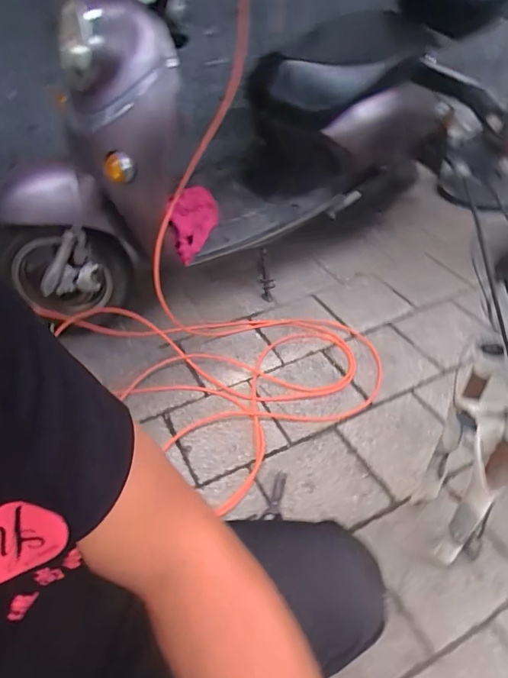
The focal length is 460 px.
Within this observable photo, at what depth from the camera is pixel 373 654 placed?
801mm

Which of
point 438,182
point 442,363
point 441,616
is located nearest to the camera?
point 441,616

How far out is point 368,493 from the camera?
102.0cm

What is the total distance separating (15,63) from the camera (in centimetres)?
112.2

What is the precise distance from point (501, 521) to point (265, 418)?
56.6 centimetres

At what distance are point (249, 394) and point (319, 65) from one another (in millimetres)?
926

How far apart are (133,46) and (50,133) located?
0.444 metres

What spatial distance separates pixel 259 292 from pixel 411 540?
89.5 centimetres

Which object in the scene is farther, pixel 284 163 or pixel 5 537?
pixel 284 163

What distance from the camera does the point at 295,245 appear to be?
1888mm

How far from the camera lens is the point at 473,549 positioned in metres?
0.857

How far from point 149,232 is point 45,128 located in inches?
15.66

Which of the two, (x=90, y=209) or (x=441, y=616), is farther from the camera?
(x=90, y=209)

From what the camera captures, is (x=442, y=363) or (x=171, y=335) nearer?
(x=442, y=363)

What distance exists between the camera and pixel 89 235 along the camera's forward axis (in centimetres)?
122.4

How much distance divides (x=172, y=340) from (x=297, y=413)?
45.3 centimetres

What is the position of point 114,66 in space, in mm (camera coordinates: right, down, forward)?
(-295, -574, 961)

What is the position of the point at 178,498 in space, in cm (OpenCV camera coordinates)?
(-5.4, 11.2, 32.3)

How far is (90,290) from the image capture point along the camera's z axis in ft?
4.289

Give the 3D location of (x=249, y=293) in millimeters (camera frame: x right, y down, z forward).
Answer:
(-14, -154, 1544)

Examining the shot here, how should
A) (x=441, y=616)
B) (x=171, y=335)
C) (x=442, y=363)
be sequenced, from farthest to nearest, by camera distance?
(x=171, y=335) → (x=442, y=363) → (x=441, y=616)

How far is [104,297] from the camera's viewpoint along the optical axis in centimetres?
132.3

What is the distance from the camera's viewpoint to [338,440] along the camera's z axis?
1.125 meters
